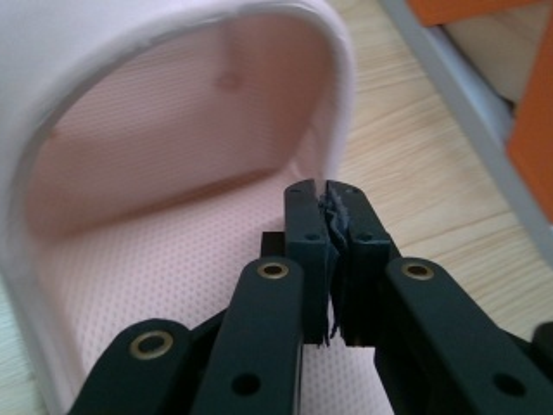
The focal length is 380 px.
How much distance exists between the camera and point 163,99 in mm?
137

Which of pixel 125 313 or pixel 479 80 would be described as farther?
pixel 479 80

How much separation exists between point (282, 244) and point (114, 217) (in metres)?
0.062

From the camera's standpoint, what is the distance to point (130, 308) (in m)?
0.105

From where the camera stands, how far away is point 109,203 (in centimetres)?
12.1

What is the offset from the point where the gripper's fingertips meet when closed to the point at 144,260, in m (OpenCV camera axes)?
(-0.052, 0.009, 0.002)

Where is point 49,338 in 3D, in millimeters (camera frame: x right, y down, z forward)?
(-57, 33, 95)

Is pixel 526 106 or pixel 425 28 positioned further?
pixel 425 28

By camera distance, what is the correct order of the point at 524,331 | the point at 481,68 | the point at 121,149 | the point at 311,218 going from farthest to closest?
the point at 481,68
the point at 524,331
the point at 121,149
the point at 311,218

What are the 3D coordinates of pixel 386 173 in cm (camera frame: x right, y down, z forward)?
(4.7, -1.4, 16.0)

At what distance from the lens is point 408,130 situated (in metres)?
0.170

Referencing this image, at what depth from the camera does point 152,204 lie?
127mm

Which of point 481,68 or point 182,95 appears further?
point 481,68

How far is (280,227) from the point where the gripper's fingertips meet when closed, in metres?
0.022

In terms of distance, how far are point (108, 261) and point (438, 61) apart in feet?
0.545

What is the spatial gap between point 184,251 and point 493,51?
15.8 centimetres

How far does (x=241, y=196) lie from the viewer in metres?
0.138

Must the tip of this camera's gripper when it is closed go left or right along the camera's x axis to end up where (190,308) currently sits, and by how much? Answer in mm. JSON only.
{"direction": "left", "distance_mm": 37}

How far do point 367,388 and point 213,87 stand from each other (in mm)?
116

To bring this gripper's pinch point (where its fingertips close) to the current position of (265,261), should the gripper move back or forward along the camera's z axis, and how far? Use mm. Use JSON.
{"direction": "back", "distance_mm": 35}

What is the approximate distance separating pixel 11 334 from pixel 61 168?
51mm

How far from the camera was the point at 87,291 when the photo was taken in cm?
10.5

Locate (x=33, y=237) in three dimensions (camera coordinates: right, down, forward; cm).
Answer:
(-6.8, 0.9, 10.6)

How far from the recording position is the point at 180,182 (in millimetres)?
133

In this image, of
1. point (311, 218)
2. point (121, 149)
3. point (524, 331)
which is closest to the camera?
point (311, 218)

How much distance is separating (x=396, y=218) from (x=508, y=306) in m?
0.058

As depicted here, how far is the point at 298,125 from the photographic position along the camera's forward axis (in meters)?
0.143
